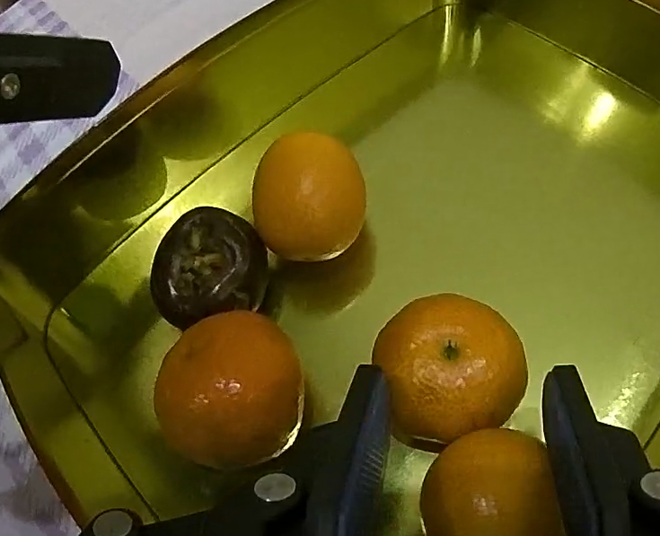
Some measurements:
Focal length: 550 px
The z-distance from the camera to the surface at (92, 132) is 16.0 cm.
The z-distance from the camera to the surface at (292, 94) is 21.1 cm.
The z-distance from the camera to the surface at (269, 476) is 8.6 cm.
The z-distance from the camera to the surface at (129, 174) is 18.0 cm.
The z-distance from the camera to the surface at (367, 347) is 16.1 cm.
